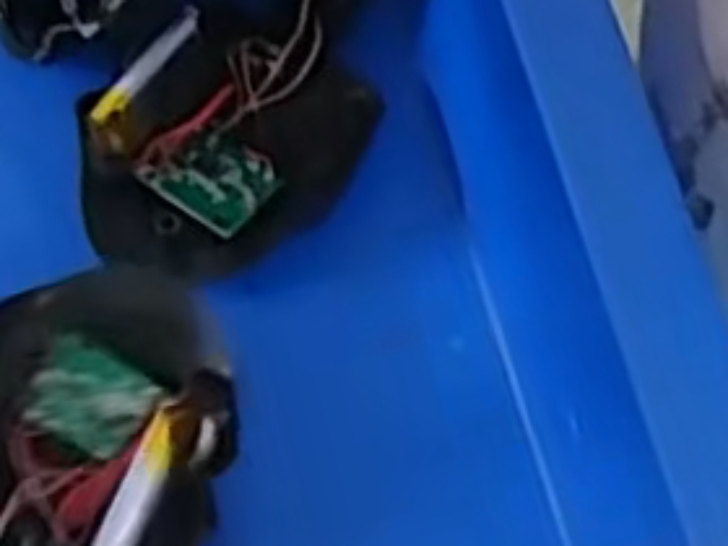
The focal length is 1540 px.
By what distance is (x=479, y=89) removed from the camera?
0.317 m

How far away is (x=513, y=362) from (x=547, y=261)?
0.074 ft

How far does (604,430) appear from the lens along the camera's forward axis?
311 mm

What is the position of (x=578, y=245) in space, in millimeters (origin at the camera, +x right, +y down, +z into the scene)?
(45, -6, 320)

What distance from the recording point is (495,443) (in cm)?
30.6

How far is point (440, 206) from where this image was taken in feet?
1.026

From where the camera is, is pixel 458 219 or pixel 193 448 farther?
pixel 458 219

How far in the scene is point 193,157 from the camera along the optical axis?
0.311 meters

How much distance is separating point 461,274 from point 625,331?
3.6cm

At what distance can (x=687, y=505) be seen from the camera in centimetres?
30.5

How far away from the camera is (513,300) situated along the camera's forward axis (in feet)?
1.035

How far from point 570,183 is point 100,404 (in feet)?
0.356

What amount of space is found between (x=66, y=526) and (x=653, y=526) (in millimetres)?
114

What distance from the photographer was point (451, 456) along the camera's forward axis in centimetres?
30.2

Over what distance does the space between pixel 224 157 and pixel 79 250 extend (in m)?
0.043

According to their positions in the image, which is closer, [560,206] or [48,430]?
[48,430]

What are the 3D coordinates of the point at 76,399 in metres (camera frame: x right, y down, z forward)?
(-0.052, 0.023, 0.280)

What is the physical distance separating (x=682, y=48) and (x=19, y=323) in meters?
0.127

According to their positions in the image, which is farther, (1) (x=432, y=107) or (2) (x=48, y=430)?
(1) (x=432, y=107)

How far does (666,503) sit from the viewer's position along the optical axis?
30.6cm

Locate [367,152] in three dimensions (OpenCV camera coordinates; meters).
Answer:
(0.001, -0.024, 0.306)
